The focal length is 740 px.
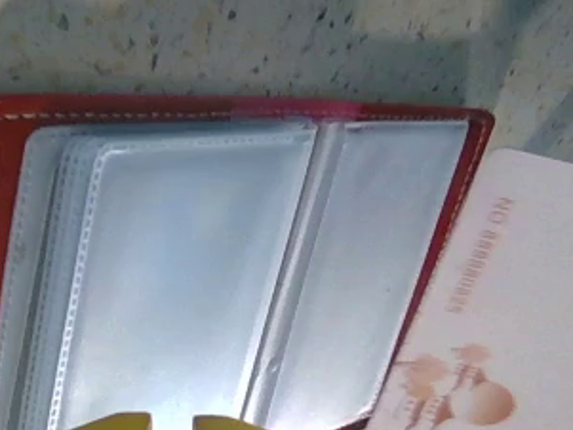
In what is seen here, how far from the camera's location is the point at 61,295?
12.3 cm

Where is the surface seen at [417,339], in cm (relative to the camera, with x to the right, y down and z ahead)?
(2.8, 2.7, 17.0)

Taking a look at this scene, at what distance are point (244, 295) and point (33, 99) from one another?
6.6 cm

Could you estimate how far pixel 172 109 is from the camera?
13.4cm

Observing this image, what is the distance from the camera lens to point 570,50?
25.5cm

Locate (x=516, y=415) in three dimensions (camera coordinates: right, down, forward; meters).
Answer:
(0.048, 0.043, 0.169)

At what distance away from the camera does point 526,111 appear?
249mm

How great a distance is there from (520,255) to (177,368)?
0.239 ft

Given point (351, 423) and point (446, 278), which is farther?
point (351, 423)

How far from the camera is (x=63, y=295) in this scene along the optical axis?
123 millimetres

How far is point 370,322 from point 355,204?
0.149 ft

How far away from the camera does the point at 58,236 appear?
0.117 m

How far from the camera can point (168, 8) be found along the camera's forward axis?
0.128 metres

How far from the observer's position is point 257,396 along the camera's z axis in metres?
0.178

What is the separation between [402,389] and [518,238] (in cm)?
4.3

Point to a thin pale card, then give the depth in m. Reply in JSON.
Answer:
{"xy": [543, 356], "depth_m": 0.164}

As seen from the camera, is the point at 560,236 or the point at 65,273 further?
the point at 560,236

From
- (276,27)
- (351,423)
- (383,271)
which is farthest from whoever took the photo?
(351,423)
